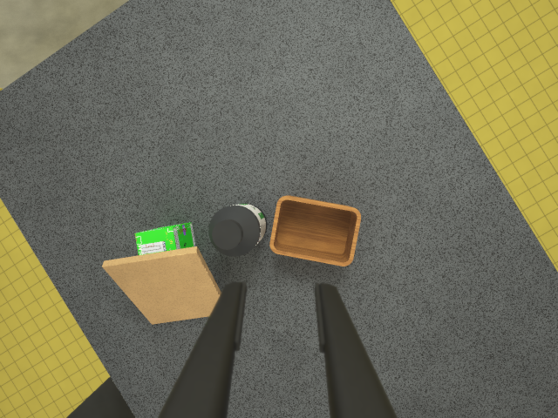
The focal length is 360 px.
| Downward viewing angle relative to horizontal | 85 deg |
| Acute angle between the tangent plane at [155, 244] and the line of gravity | 90 deg |
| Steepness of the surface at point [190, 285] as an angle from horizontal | 42 deg |
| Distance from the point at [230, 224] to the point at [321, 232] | 15.1cm |
